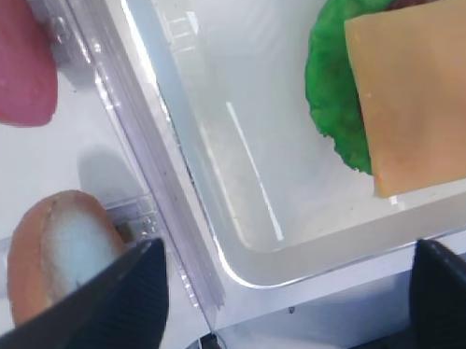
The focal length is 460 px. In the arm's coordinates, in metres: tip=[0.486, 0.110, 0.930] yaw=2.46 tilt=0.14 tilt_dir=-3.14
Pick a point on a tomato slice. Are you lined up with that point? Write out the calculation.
Tomato slice: at (15, 52)
Going straight down, the gripper lands at: (256, 129)
Offset right in the picture ≈ -0.095 m
Offset up in the picture ≈ 0.048 m
Picture right, in the arm's axes = (cos(yaw), sin(yaw)) = (cos(2.46), sin(2.46)) = (-0.777, 0.630)
Picture up, in the arm's axes = (-sin(yaw), cos(yaw)) = (-0.630, -0.777)
Move = offset right · picture right + offset up · picture up = -0.095 · (-0.777, 0.630) + 0.048 · (-0.630, -0.777) = (0.044, -0.097) m
New position = tip + move = (0.486, 0.110) + (0.044, -0.097) = (0.530, 0.013) m
Distance to move = √(0.044² + (-0.097)²) = 0.107 m
Lined up (within 0.02 m)? 0.107 ≥ 0.02, so no
